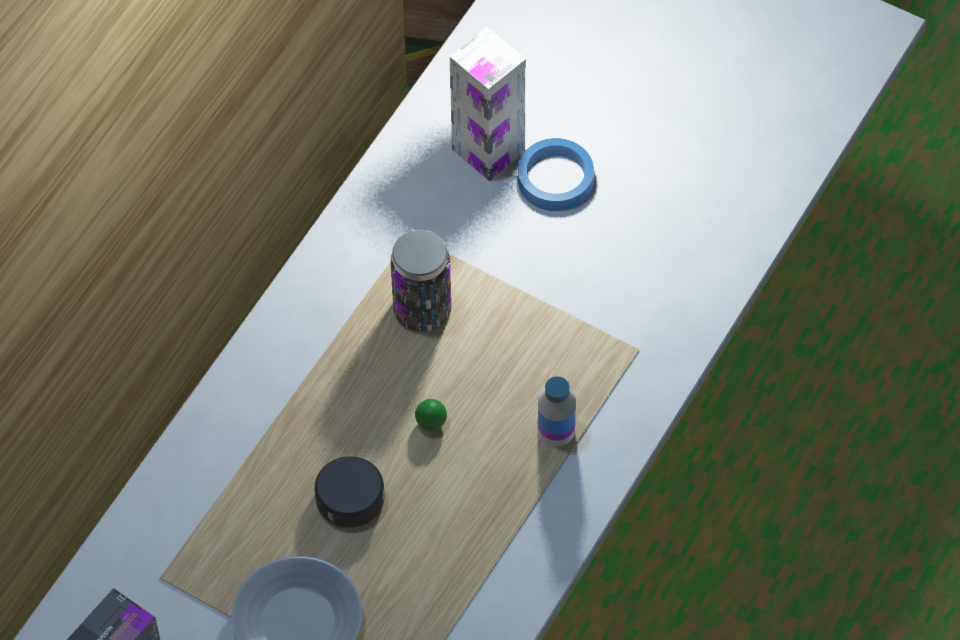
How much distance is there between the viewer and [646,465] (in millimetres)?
4005

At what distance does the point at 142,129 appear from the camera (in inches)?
171.03

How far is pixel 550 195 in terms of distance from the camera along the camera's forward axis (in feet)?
13.731

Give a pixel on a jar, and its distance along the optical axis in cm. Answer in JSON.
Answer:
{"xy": [421, 280], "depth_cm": 400.1}

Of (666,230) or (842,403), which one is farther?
(842,403)

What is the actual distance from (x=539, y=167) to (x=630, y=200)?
0.129m

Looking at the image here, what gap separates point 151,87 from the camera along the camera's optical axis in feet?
14.139

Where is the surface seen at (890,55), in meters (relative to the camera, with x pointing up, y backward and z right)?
(0.354, -4.327, 0.549)

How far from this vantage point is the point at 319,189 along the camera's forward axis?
507.0 cm

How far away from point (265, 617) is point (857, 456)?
139.5 cm

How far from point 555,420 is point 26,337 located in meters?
0.781

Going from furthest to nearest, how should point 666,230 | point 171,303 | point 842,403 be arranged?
point 842,403 > point 171,303 > point 666,230

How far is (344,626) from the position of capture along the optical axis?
387.5 centimetres

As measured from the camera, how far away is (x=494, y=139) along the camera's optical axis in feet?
13.638

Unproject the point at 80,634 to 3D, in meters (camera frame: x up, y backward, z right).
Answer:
(-0.361, -3.716, -0.459)

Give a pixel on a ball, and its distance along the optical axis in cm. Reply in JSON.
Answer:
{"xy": [431, 414], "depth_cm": 399.7}

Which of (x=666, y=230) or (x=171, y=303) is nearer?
(x=666, y=230)

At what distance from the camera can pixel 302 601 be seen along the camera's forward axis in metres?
3.901

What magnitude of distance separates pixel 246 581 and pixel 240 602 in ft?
0.091
